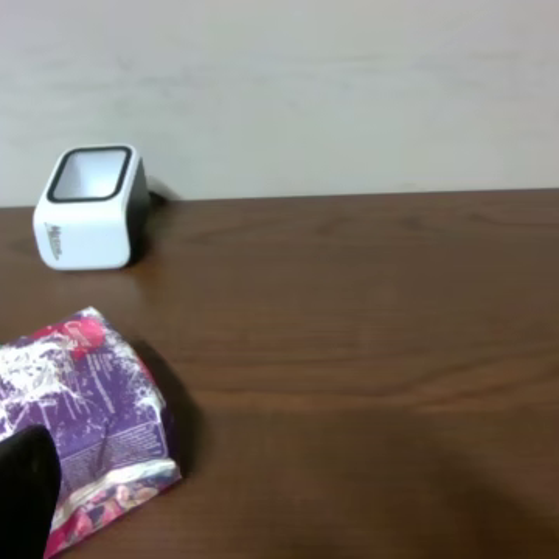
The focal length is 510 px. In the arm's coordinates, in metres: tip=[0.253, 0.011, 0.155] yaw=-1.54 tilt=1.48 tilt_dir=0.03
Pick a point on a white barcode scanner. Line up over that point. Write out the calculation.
White barcode scanner: pixel (89, 219)
Going straight down, the gripper lands: below the picture
Gap right in the picture: about -0.192 m
Gap up in the picture: about 0.344 m
Picture right, in the arm's axes = (cos(yaw), sin(yaw)) = (cos(-1.54), sin(-1.54)) = (0.031, -1.000)
Picture up, in the arm's axes = (-sin(yaw), cos(yaw)) = (1.000, 0.031)
Move = gap right * picture right + gap up * picture up = -0.192 * (0.031, -1.000) + 0.344 * (1.000, 0.031) = (0.338, 0.203) m
Target = tip + move = (0.253, 0.011) + (0.338, 0.203) = (0.591, 0.214) m
Distance to move = sqrt(0.338^2 + 0.203^2) = 0.394 m
Lined up already (within 0.02 m)? 0.394 >= 0.02, so no
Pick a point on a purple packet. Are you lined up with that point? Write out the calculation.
Purple packet: pixel (64, 381)
Going straight down, the gripper lands: below the picture
Gap right in the picture: about -0.125 m
Gap up in the picture: about 0.130 m
Picture right, in the arm's axes = (cos(yaw), sin(yaw)) = (cos(-1.54), sin(-1.54)) = (0.031, -1.000)
Picture up, in the arm's axes = (-sin(yaw), cos(yaw)) = (1.000, 0.031)
Move = gap right * picture right + gap up * picture up = -0.125 * (0.031, -1.000) + 0.130 * (1.000, 0.031) = (0.126, 0.129) m
Target = tip + move = (0.253, 0.011) + (0.126, 0.129) = (0.379, 0.140) m
Distance to move = sqrt(0.126^2 + 0.129^2) = 0.180 m
Lined up (within 0.02 m)? 0.180 >= 0.02, so no
